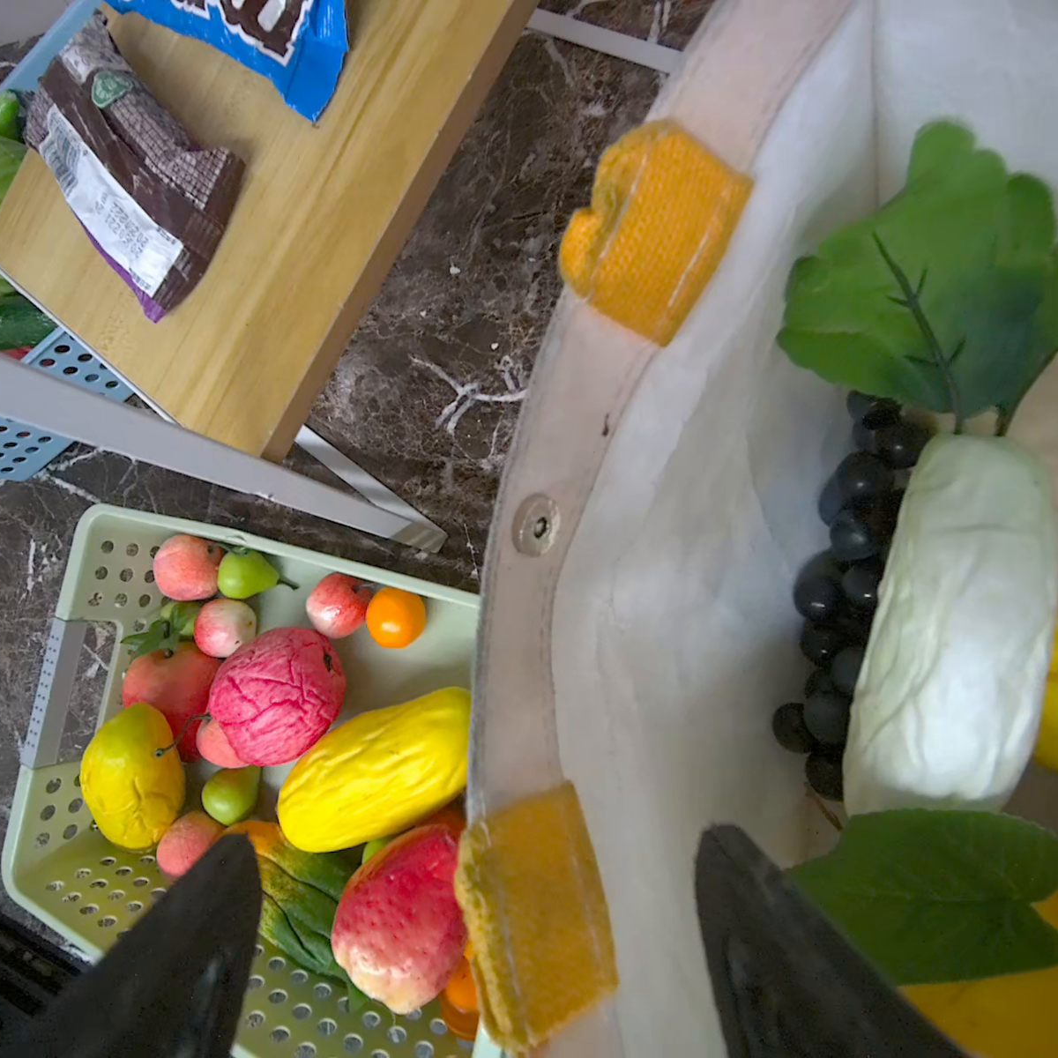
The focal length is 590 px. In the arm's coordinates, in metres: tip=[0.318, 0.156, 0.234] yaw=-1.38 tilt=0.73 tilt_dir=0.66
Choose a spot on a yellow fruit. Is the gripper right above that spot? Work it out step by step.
Yellow fruit: at (130, 777)
Going straight down, the gripper lands at: (547, 792)
Offset right in the picture ≈ -0.251 m
Offset up in the picture ≈ -0.034 m, ignoring height (the point only appears above the landing spot because of the viewpoint)
Picture right, in the arm's axes = (cos(yaw), sin(yaw)) = (cos(-1.38), sin(-1.38)) = (0.190, -0.982)
Picture up, in the arm's axes = (-sin(yaw), cos(yaw)) = (0.982, 0.190)
Move = offset right * picture right + offset up * picture up = -0.251 * (0.190, -0.982) + (-0.034) * (0.982, 0.190) = (-0.081, 0.240) m
Target = tip + move = (0.318, 0.156) + (-0.081, 0.240) = (0.237, 0.396) m
Length of the move = sqrt((-0.081)^2 + 0.240^2) = 0.253 m
Lined up (within 0.02 m)? 0.253 >= 0.02, so no
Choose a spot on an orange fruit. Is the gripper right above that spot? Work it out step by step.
Orange fruit: at (395, 619)
Going straight down, the gripper lands at: (547, 792)
Offset right in the picture ≈ -0.123 m
Offset up in the picture ≈ 0.041 m
Picture right, in the arm's axes = (cos(yaw), sin(yaw)) = (cos(-1.38), sin(-1.38)) = (0.190, -0.982)
Picture up, in the arm's axes = (-sin(yaw), cos(yaw)) = (0.982, 0.190)
Move = offset right * picture right + offset up * picture up = -0.123 * (0.190, -0.982) + 0.041 * (0.982, 0.190) = (0.017, 0.129) m
Target = tip + move = (0.318, 0.156) + (0.017, 0.129) = (0.335, 0.285) m
Length of the move = sqrt(0.017^2 + 0.129^2) = 0.130 m
Lined up (within 0.02 m)? 0.130 >= 0.02, so no
